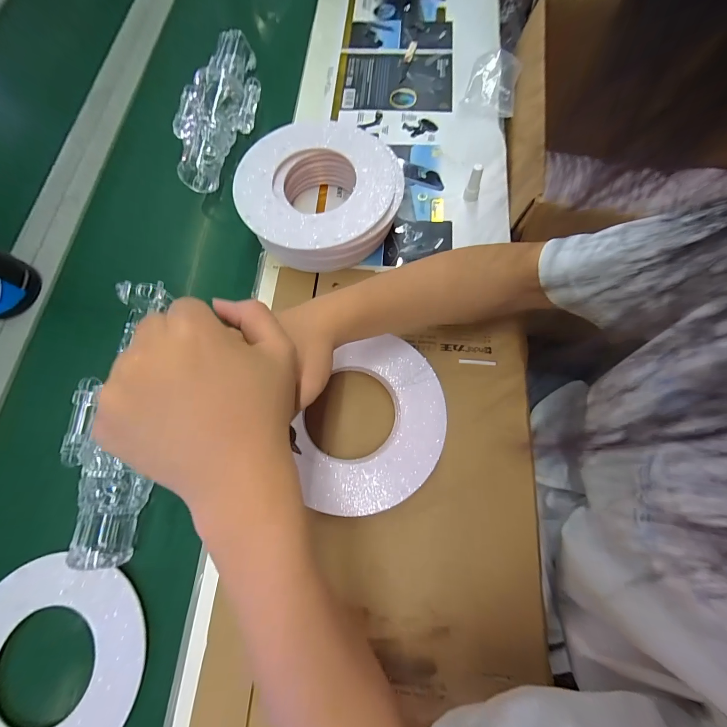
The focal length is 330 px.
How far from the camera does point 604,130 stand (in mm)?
746

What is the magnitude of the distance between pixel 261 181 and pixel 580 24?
0.618 metres

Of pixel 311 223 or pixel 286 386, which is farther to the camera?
pixel 311 223

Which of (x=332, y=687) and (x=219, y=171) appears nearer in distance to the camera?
(x=332, y=687)

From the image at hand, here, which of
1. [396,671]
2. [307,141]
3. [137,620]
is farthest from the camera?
[307,141]

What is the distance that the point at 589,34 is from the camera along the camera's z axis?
568mm

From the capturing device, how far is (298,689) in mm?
183

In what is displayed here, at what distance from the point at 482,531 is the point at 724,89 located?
977mm

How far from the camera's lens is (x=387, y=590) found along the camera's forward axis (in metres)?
0.333

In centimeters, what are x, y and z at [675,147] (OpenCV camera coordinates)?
(71.4, -49.3, 74.8)

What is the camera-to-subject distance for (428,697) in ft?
0.966

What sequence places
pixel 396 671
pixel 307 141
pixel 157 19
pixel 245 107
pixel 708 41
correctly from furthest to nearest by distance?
pixel 157 19 → pixel 708 41 → pixel 245 107 → pixel 307 141 → pixel 396 671

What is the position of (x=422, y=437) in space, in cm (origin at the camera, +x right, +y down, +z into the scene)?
(6.1, 7.6, 33.7)

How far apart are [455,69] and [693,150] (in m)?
0.572

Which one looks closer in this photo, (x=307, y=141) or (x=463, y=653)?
(x=463, y=653)

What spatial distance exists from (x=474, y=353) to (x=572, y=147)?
746 millimetres

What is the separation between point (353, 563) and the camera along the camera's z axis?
0.342 m

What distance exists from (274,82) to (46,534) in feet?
3.925

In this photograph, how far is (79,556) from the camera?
0.307 meters

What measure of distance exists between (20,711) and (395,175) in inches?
26.36

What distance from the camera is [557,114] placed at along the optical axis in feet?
2.363

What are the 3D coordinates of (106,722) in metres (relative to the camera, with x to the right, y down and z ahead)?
(-0.237, 0.331, 0.302)

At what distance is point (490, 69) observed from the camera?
1.694ft
